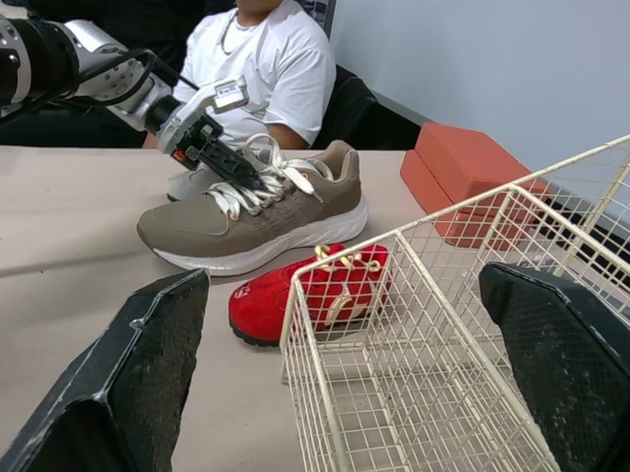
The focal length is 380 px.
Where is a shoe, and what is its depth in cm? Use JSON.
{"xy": [228, 230], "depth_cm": 34.8}
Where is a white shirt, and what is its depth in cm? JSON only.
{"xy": [283, 54], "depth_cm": 83.7}
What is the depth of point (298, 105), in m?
0.855
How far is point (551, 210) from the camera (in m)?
0.206
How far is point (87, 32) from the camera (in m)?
0.323
